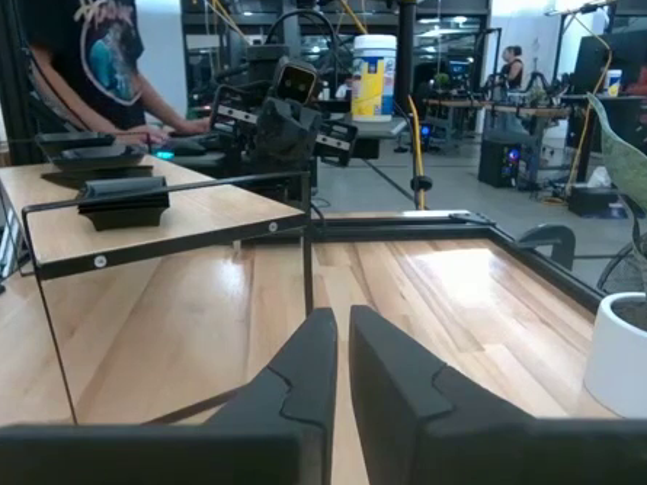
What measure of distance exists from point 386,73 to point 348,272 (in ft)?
2.416

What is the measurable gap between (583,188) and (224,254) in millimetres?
4256

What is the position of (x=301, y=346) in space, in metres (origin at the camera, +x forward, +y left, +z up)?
(0.080, 0.004, -0.018)

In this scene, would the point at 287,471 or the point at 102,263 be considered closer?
the point at 287,471

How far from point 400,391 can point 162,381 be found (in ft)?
1.260

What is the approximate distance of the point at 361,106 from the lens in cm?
122.9

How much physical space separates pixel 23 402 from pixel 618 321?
47.9 cm

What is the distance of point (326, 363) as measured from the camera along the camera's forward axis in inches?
2.97

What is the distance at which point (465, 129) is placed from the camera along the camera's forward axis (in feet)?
17.689

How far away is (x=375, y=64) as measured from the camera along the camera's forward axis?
1.190 m

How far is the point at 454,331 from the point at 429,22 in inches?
195.82

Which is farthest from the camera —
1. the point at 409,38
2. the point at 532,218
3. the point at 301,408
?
the point at 532,218

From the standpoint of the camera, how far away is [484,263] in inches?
27.46

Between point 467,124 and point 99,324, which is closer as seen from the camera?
point 99,324

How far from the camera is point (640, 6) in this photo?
394.9cm

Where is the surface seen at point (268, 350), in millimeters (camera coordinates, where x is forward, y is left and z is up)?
(459, 55, -106)

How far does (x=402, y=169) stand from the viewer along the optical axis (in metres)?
5.055

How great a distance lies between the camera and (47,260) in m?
0.275

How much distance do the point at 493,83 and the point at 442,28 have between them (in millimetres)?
757

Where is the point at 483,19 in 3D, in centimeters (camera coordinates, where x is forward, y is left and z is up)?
(465.1, -155.0, 217.0)

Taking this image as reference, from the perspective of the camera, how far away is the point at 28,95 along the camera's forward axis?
64.5 cm

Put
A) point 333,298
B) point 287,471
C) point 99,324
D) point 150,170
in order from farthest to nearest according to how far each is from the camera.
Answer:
point 333,298 > point 99,324 > point 150,170 > point 287,471

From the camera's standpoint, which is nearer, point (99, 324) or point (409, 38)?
point (99, 324)
